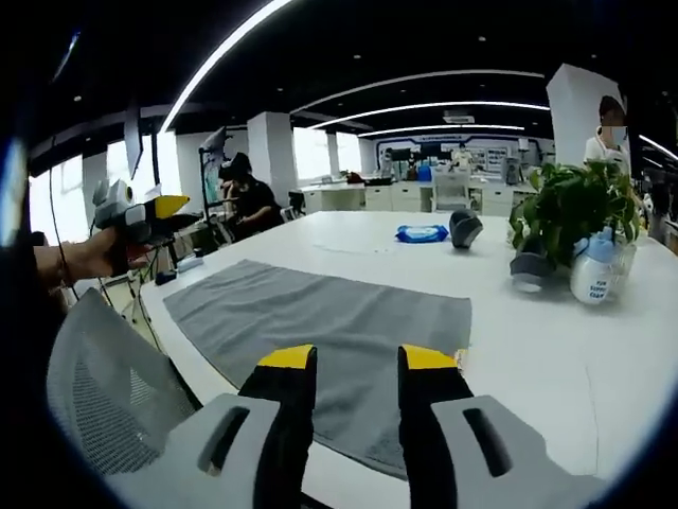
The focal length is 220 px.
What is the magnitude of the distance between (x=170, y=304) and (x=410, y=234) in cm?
77.5

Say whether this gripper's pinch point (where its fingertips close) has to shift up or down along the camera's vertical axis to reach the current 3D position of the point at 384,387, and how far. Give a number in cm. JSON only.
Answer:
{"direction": "down", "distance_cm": 11.8}

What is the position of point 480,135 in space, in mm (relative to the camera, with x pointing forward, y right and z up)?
(5164, 3759, 3273)

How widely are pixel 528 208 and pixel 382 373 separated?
1.702 ft

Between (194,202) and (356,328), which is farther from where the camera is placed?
(194,202)

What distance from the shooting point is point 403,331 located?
0.334 metres

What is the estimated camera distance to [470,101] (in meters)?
3.805

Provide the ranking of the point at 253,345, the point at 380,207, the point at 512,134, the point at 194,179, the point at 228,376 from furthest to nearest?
the point at 512,134, the point at 194,179, the point at 380,207, the point at 253,345, the point at 228,376

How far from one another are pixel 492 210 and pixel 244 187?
2940 mm

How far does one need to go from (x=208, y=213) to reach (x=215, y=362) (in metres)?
1.979

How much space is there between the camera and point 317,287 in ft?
1.634

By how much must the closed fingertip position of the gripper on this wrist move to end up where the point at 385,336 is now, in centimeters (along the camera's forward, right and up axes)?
(19.9, 4.0, -8.4)

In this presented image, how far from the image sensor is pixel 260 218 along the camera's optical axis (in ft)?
7.567

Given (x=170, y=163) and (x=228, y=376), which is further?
(x=170, y=163)

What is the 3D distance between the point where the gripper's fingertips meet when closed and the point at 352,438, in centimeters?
15.2

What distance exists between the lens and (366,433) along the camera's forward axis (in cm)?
17.6

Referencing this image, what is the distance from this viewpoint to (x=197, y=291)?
1.697 feet

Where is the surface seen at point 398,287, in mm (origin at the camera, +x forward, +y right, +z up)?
(466, 100, -87)

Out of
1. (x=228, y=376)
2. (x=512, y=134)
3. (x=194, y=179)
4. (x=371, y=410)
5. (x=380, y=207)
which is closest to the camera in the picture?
(x=371, y=410)

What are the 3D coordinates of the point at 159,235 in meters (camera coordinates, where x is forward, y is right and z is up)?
(0.256, -0.304, 0.018)

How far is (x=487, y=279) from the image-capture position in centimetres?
43.8

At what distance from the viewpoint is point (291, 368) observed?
80 mm

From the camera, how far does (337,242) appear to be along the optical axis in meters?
0.812

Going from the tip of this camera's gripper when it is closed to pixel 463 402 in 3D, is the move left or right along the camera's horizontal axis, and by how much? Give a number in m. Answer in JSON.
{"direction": "right", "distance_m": 0.027}

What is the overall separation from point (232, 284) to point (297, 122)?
19.574 feet

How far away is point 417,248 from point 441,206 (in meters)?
2.256

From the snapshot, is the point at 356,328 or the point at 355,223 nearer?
the point at 356,328
